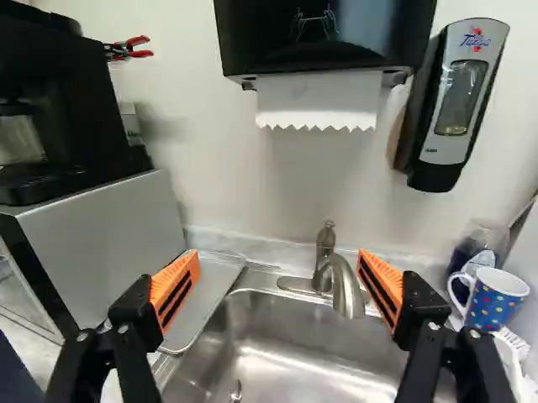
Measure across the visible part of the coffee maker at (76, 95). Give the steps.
Physical span ~ 33.3 cm
Edge pixels: (76, 21), (76, 191)
Span in pixels = 191 - 21 = 170 px
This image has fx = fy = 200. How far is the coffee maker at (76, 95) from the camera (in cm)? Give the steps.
Depth = focal length * physical span / span in pixels = 200 * 33.3 / 170 = 39.2 cm
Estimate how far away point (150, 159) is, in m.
0.584
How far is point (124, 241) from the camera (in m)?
0.491
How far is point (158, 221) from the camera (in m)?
0.586
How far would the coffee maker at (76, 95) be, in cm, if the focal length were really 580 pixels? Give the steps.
Depth = focal length * physical span / span in pixels = 580 * 33.3 / 170 = 113.6 cm
